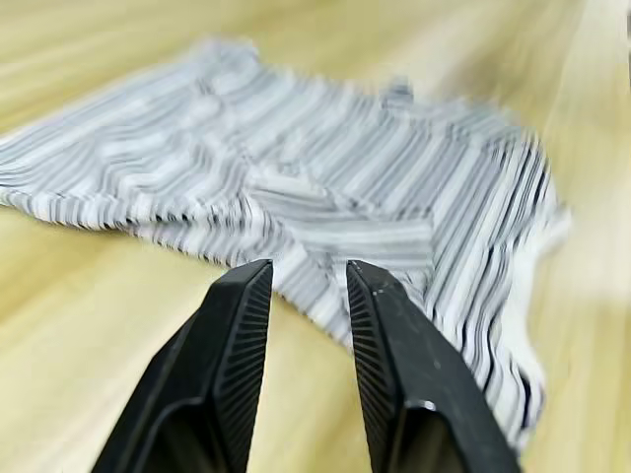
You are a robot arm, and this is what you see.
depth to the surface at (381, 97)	347 millimeters
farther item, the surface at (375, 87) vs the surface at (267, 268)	The surface at (375, 87)
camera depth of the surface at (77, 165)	230 millimeters
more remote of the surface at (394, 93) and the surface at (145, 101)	The surface at (394, 93)
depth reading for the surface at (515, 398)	163 millimeters
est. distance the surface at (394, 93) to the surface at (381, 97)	22 millimeters
